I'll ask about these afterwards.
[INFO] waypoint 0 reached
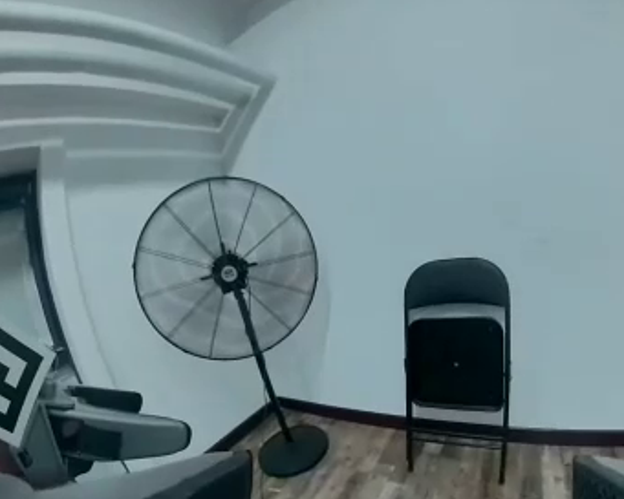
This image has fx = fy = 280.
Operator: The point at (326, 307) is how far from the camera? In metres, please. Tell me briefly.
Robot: About 1.486m from the camera.
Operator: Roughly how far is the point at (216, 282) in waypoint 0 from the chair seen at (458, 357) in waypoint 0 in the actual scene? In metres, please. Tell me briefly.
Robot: Looks like 1.079m.
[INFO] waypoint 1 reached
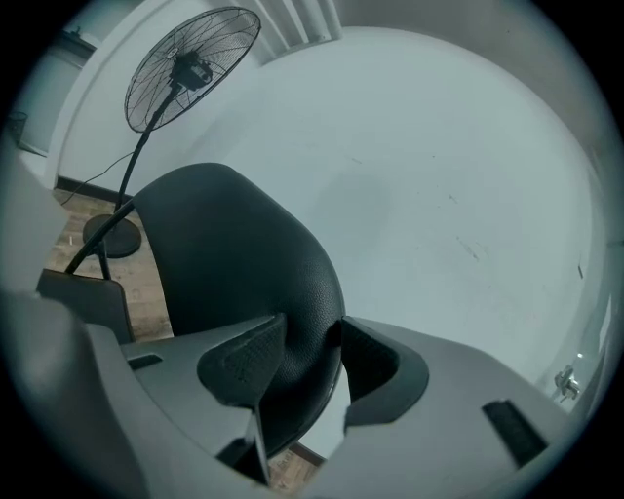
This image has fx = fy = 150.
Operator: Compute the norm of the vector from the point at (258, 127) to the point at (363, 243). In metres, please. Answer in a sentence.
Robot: They're about 0.667m apart.
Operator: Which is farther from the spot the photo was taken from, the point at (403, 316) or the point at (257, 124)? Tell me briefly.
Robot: Looks like the point at (257, 124).
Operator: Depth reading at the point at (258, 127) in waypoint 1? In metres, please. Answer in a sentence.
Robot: The camera is 0.529m from the point at (258, 127) in waypoint 1.
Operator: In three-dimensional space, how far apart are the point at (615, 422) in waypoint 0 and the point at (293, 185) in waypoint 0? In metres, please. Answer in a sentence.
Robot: I'd say 1.996m.
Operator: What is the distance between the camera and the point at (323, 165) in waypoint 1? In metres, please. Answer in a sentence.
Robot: I'd say 0.403m.
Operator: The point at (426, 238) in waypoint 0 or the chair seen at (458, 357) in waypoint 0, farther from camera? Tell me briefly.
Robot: the point at (426, 238) in waypoint 0
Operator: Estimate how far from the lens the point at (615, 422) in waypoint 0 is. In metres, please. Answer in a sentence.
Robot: It's about 0.557m away.
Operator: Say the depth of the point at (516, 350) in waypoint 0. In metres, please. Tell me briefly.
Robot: 0.880m.
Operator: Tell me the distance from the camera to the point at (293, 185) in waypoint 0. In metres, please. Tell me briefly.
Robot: 1.540m from the camera.
